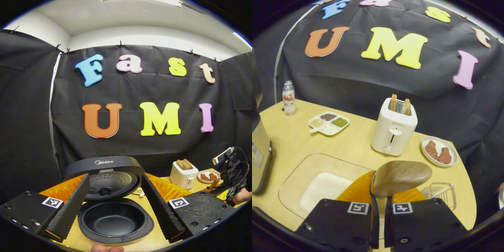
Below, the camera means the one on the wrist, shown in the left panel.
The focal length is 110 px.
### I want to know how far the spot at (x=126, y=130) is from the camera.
I'd estimate 83.7 centimeters.

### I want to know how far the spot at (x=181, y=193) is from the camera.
I'd estimate 7.9 centimeters.

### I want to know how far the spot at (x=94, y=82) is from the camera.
I'd estimate 84.1 centimeters.

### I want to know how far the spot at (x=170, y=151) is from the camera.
I'd estimate 82.4 centimeters.

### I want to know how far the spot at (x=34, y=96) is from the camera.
I'd estimate 60.3 centimeters.

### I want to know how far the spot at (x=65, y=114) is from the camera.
I'd estimate 82.3 centimeters.

